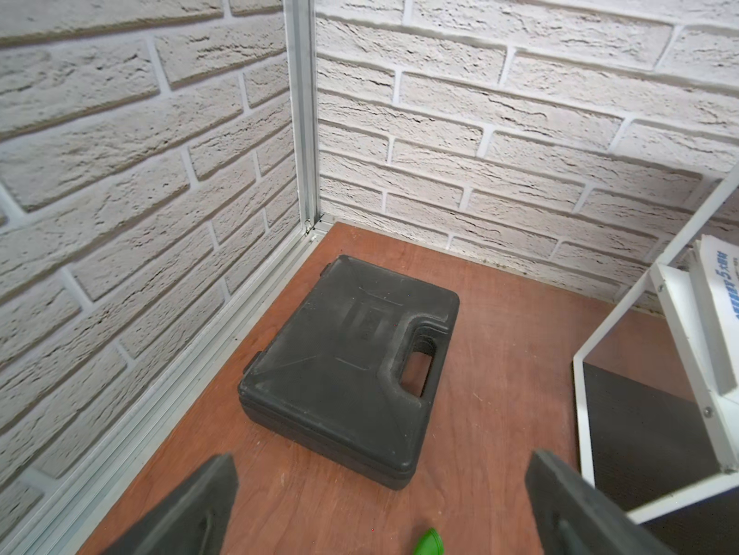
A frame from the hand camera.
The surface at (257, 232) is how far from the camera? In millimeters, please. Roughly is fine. 524
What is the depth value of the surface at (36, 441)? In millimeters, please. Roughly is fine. 290
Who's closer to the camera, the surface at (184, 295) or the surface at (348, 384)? surface at (348, 384)
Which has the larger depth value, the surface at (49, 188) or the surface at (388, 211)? surface at (388, 211)
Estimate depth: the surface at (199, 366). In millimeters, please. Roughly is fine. 403
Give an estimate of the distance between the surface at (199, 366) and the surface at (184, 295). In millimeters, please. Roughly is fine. 87
